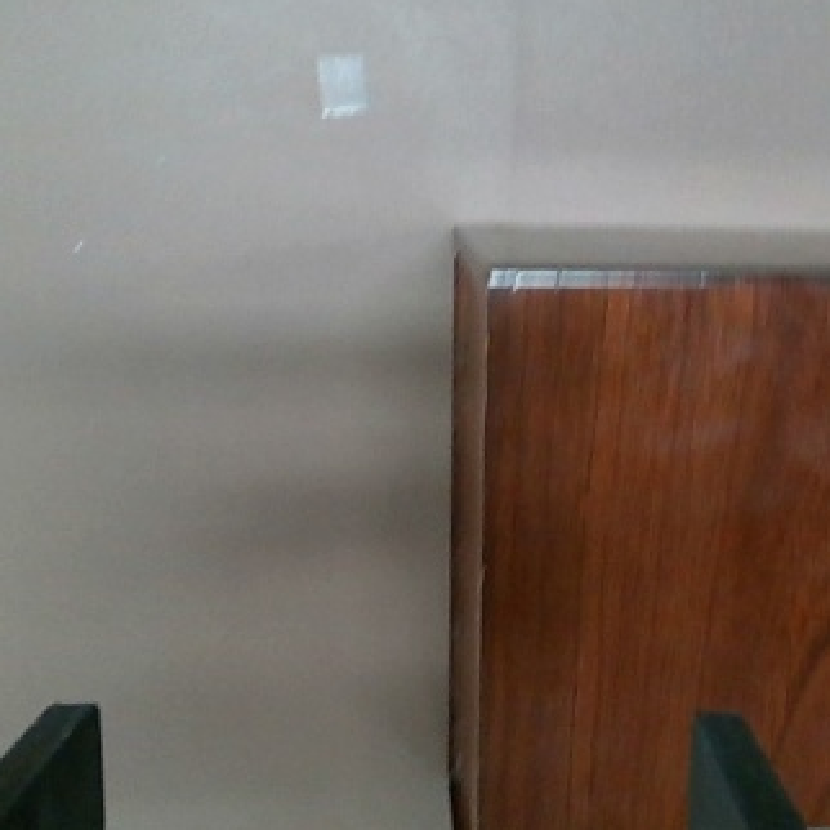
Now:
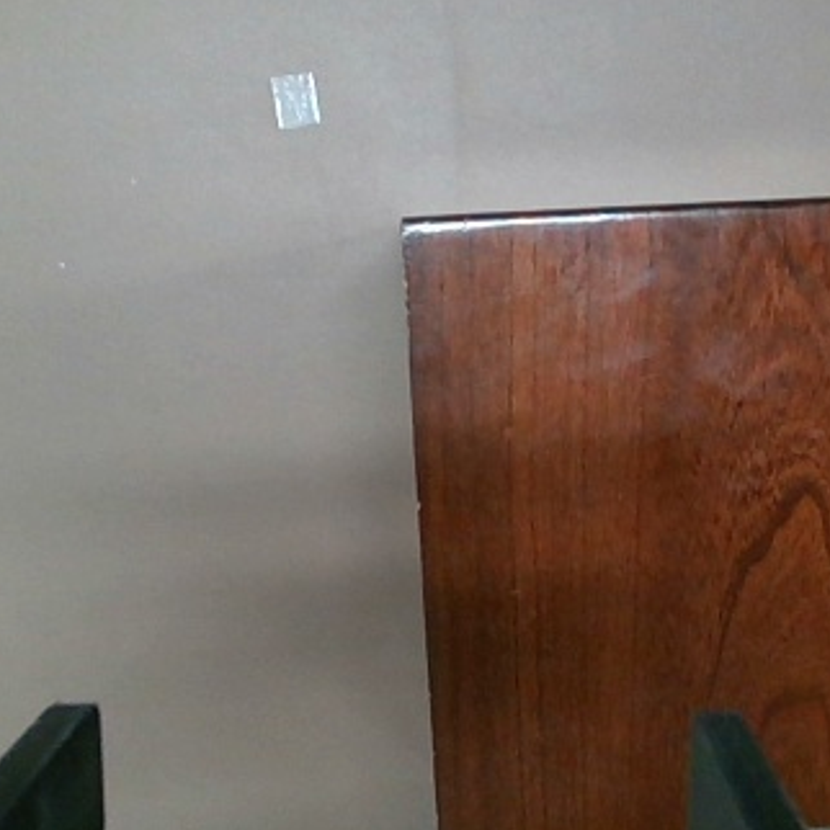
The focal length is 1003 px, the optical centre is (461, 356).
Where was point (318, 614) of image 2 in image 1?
[333, 623]
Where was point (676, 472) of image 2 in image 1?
[757, 555]
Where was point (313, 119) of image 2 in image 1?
[359, 106]
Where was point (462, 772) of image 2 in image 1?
out of view
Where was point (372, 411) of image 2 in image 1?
[403, 419]
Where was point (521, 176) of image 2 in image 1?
[579, 182]
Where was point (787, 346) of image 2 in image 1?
out of view
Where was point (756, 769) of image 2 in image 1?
on the gripper
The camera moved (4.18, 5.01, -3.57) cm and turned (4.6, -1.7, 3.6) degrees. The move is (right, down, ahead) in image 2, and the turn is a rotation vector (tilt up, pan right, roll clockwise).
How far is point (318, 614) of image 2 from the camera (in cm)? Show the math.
In image 1: (333, 623)
Lens distortion: small
With the camera's turn undone = (333, 623) rotated by (-4.6, 1.7, -3.6) degrees = (380, 717)
Parallax in y = 717 − 614 = 103 px
Pixels from centre = 717 − 356 = 361 px
Depth = (focal length × move down − pixels from centre × move ahead) ÷ parallax = (1003 × 5.01 − 361 × (-3.57)) ÷ 103 = (5025.03 − (-1288.77)) ÷ 103 = 6313.8 ÷ 103 = 61.3 cm
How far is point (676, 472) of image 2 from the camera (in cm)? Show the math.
In image 1: (757, 555)
Lens distortion: small
With the camera's turn undone = (757, 555) rotated by (-4.6, 1.7, -3.6) degrees = (810, 622)
Parallax in y = 622 − 472 = 150 px
Pixels from centre = 622 − 356 = 266 px
Depth = (focal length × move down − pixels from centre × move ahead) ÷ parallax = (1003 × 5.01 − 266 × (-3.57)) ÷ 150 = (5025.03 − (-949.62)) ÷ 150 = 5974.65 ÷ 150 = 39.8 cm
